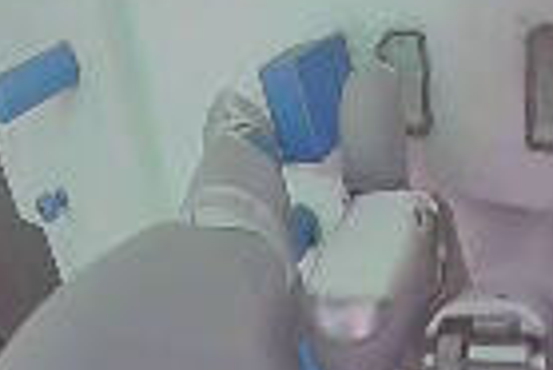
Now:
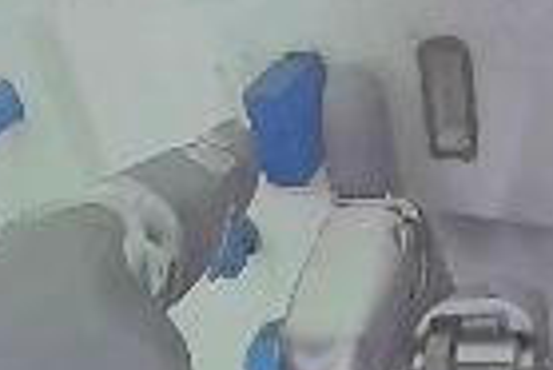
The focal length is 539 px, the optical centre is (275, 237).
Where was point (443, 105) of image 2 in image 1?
[544, 96]
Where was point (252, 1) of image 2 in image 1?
out of view
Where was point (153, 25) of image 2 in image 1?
out of view
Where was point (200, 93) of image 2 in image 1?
hidden
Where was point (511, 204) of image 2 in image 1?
out of view
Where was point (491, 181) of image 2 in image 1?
out of view
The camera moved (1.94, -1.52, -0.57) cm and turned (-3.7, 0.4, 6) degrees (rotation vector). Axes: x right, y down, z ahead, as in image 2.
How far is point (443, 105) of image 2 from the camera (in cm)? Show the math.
Match in image 1: (544, 96)
Lens distortion: too large to triangulate
Depth ~ 11.7 cm
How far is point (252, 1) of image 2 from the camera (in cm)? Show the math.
Match in image 1: out of view, so can't triangulate
Depth ~ 13.4 cm
